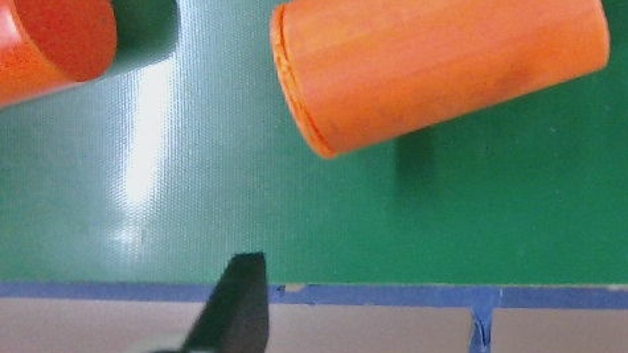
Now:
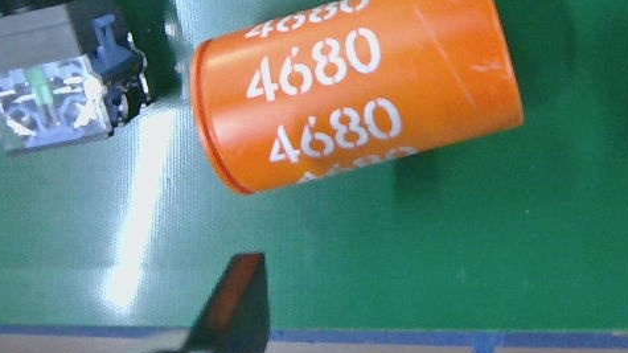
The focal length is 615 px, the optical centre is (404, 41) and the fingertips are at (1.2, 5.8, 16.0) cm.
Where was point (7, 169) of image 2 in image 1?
[2, 123]
